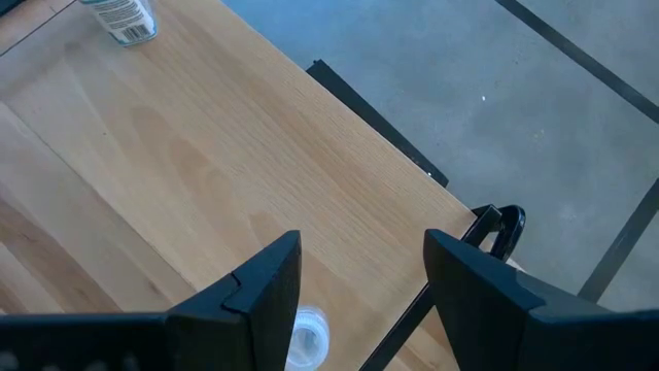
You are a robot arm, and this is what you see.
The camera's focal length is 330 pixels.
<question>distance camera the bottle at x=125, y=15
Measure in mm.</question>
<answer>Looks like 271 mm.</answer>
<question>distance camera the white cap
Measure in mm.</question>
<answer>Looks like 200 mm.</answer>
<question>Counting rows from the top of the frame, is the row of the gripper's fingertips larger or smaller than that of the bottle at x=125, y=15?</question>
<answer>The row number is larger for the gripper's fingertips.</answer>
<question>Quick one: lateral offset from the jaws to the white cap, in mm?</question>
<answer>It's 26 mm left.</answer>
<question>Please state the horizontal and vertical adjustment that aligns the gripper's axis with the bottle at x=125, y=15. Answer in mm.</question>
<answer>Move 185 mm left and 91 mm up.</answer>
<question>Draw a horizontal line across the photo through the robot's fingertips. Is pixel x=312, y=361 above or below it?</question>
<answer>Pixel x=312, y=361 appears below the robot's fingertips in the photo.</answer>
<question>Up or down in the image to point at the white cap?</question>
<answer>Down, in the camera frame.</answer>
